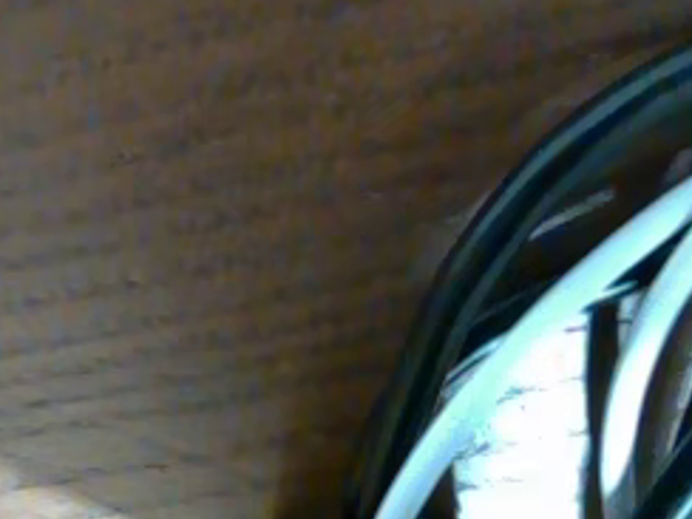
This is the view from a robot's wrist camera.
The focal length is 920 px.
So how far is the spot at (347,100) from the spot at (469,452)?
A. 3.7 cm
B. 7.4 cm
A
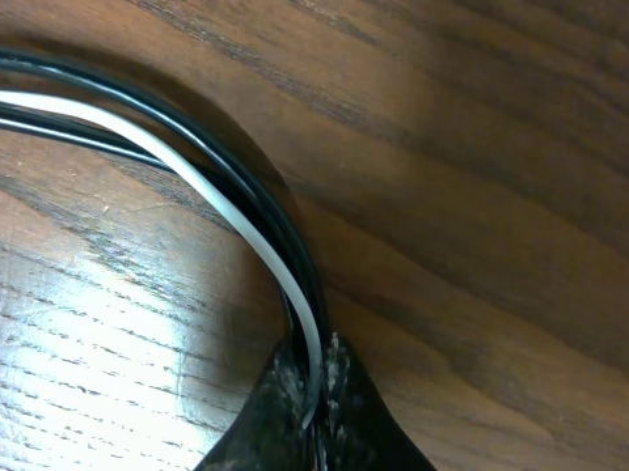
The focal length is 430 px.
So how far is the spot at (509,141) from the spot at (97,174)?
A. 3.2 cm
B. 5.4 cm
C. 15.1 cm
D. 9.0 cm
D
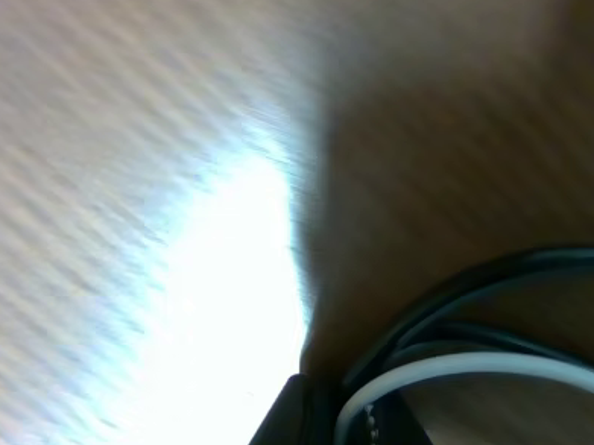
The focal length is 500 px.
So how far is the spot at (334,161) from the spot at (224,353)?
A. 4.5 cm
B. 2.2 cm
A
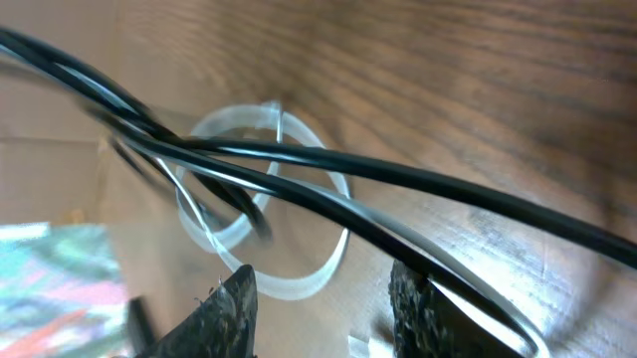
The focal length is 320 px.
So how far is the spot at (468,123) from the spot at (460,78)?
2.2 cm
